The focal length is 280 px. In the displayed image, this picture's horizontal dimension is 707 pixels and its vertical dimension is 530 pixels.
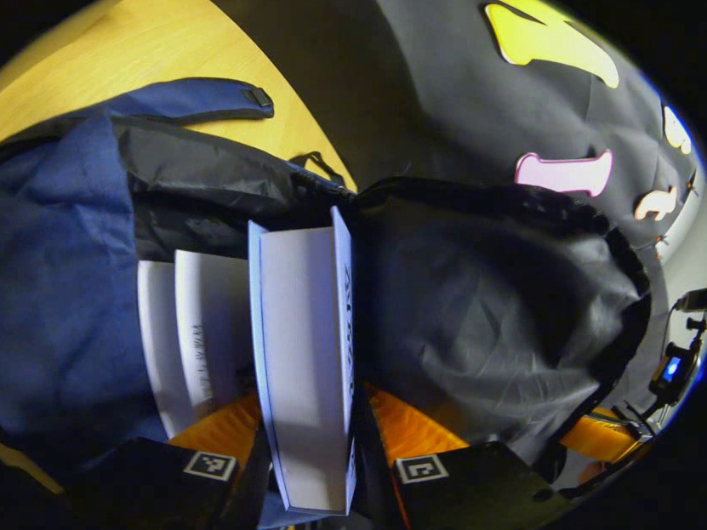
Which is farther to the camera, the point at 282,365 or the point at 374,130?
the point at 374,130

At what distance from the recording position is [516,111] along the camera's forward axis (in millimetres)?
316

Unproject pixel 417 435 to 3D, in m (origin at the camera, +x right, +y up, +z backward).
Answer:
(0.027, -0.074, -0.082)

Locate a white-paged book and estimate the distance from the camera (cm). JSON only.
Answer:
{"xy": [300, 350], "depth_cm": 8.6}

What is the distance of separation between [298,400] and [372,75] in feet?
1.419

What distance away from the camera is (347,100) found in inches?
14.04

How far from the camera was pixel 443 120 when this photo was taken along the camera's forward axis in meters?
0.367

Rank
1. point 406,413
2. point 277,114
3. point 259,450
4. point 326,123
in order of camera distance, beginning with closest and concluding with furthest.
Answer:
point 259,450 → point 406,413 → point 277,114 → point 326,123

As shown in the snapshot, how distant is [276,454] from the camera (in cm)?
8.1

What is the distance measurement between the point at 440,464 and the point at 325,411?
0.153 feet

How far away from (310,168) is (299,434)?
354 mm

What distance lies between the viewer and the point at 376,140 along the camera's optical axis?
1.432 feet

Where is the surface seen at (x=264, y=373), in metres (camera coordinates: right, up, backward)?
(-0.031, -0.044, -0.085)

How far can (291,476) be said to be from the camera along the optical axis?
8.1cm

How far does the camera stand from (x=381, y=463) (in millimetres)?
67

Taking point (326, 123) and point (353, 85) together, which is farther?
point (326, 123)

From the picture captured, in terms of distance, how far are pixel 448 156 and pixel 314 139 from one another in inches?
9.86

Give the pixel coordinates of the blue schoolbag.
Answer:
[42, 265]

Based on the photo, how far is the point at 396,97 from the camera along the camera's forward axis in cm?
33.8
